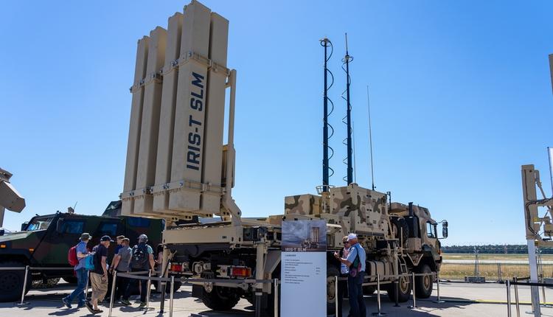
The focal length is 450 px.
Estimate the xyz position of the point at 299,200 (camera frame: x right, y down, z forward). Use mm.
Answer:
(590, 1058, 11500)

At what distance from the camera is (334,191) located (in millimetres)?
11109

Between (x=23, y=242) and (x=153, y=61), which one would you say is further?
(x=23, y=242)

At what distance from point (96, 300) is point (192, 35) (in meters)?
5.40

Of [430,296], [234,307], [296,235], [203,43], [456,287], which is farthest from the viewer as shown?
[456,287]

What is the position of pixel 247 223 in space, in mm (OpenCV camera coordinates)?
(-511, 1132, 7941)

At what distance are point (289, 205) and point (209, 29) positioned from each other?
5276 millimetres

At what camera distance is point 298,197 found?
37.9 feet

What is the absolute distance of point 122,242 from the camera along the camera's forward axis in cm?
988

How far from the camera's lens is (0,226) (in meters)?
13.8

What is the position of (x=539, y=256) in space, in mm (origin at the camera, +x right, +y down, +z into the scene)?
(9076, 3373, 15633)

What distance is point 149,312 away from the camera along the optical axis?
884cm

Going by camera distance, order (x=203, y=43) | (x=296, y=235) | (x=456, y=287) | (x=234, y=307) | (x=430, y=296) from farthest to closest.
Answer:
1. (x=456, y=287)
2. (x=430, y=296)
3. (x=234, y=307)
4. (x=203, y=43)
5. (x=296, y=235)

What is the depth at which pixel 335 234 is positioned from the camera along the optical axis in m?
8.98

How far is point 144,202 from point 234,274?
2042 millimetres

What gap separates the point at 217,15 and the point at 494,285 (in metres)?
16.1

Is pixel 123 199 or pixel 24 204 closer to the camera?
pixel 123 199

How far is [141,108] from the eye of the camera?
880 centimetres

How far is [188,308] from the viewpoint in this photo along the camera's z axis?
385 inches

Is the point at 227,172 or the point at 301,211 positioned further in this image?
the point at 301,211

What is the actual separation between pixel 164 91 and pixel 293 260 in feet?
12.6

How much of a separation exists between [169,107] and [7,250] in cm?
622

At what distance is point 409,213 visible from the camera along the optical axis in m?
12.9
